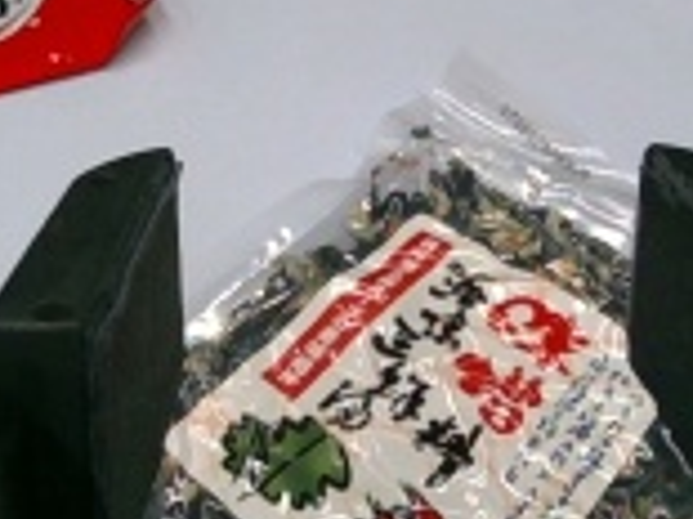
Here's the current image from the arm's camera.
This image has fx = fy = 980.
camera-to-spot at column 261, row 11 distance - 43.0 cm
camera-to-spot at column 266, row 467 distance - 26.9 cm
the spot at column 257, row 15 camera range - 42.8 cm
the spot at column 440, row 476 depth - 26.8 cm
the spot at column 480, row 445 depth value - 27.4 cm
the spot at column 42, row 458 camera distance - 7.1 cm
